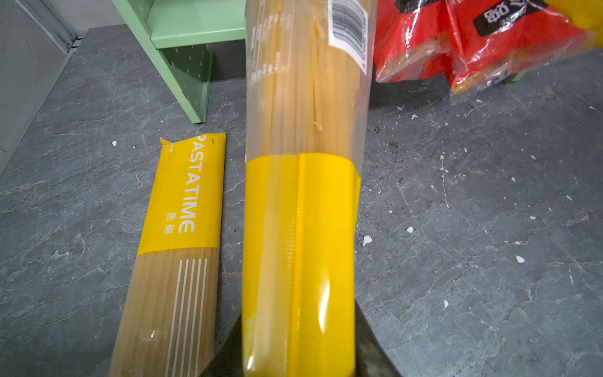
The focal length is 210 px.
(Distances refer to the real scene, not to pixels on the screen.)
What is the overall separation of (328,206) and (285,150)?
0.080 ft

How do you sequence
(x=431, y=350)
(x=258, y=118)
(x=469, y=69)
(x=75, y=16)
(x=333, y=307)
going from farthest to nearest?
(x=75, y=16), (x=431, y=350), (x=469, y=69), (x=258, y=118), (x=333, y=307)

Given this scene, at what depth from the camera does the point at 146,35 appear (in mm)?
205

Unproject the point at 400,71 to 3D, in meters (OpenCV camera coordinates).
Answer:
(0.077, -0.079, 0.163)

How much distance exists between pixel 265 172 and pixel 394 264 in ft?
0.69

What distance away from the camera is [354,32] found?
0.10 metres

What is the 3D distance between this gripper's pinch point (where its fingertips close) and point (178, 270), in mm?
164

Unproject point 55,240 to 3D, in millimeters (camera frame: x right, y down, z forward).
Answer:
(-288, 65, 247)

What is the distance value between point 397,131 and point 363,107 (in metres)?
0.24

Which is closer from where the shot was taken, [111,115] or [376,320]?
[376,320]

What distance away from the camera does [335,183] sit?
0.07m

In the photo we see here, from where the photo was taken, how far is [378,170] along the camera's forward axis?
0.921ft

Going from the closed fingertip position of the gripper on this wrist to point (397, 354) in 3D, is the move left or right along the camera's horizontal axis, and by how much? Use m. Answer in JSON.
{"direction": "right", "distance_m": 0.088}

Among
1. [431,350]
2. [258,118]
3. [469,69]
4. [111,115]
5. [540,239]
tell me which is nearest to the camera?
[258,118]

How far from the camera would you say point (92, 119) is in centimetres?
33.4

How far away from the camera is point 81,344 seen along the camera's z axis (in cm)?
20.2

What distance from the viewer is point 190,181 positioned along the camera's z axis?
249 millimetres

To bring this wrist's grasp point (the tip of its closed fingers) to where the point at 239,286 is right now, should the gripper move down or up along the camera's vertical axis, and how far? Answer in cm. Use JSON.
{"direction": "down", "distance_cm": 5.3}

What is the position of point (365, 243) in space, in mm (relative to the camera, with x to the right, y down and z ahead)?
(73, 66, 238)

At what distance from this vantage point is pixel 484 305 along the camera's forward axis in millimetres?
209

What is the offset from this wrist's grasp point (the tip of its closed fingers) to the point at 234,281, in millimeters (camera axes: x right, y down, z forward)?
(-71, 49, 129)

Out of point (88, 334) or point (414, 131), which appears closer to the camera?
point (88, 334)

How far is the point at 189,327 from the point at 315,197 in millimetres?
198

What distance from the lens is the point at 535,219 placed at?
247 millimetres

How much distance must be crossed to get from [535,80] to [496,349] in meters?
0.41

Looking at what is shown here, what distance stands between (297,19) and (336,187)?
76 mm

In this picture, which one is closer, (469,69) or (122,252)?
(469,69)
